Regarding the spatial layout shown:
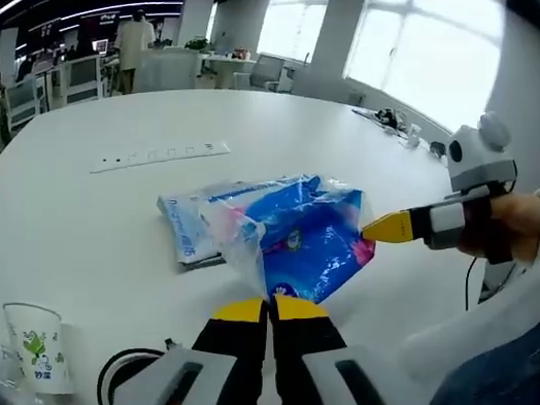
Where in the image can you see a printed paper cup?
(33, 347)

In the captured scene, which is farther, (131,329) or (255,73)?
(255,73)

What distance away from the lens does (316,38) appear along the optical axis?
2427 mm

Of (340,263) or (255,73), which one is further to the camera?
(255,73)

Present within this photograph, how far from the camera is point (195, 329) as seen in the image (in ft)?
0.589

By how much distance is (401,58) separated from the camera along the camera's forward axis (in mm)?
1649

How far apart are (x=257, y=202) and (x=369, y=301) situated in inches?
8.21

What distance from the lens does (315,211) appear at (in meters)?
0.162

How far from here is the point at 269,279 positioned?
0.418 feet

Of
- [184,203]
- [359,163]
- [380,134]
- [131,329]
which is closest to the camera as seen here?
[131,329]

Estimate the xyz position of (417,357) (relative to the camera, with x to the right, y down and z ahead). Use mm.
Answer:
(192, 202, 177)

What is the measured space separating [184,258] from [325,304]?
170 millimetres

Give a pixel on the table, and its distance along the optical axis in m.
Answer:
(88,213), 0.241 m

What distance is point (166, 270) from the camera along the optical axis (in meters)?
0.221

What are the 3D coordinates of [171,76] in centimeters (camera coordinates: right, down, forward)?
(-68.2, -86.9, 121.1)

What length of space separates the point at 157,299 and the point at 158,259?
2.08 inches

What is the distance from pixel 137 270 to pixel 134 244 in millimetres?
39

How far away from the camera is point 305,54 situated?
280.7 centimetres

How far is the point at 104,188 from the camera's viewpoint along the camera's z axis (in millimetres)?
287
